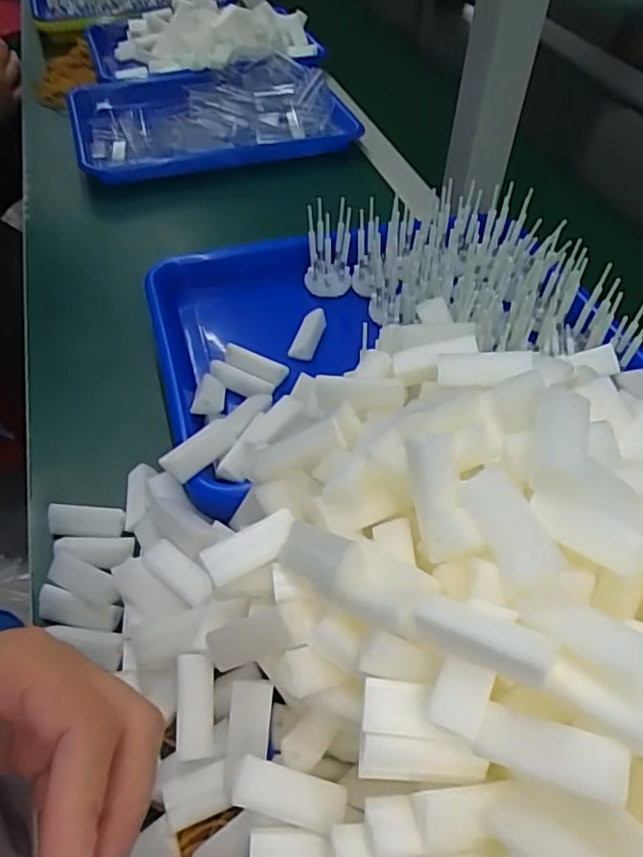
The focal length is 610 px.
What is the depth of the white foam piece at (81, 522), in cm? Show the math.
Edge pixels: (47, 519), (124, 524)
Actual span: about 4.9 cm
Apparent span = sqrt((124 - 47)^2 + (524 - 519)^2) = 77 px
Distance = focal length * actual span / apparent span = 610 * 4.9 / 77 = 38.8 cm
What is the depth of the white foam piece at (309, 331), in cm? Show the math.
Edge pixels: (321, 308), (297, 360)
Actual span: about 4.3 cm
Apparent span = sqrt((321 - 297)^2 + (360 - 308)^2) = 57 px
Distance = focal length * actual span / apparent span = 610 * 4.3 / 57 = 46.0 cm
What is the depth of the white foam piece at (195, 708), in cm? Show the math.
Edge pixels: (195, 653), (195, 760)
Actual span: about 5.2 cm
Apparent span = 760 - 653 = 107 px
Distance = focal length * actual span / apparent span = 610 * 5.2 / 107 = 29.6 cm
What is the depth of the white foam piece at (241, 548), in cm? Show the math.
Edge pixels: (204, 567), (294, 520)
Actual span: about 4.5 cm
Apparent span = sqrt((294 - 204)^2 + (567 - 520)^2) = 102 px
Distance = focal length * actual span / apparent span = 610 * 4.5 / 102 = 26.9 cm
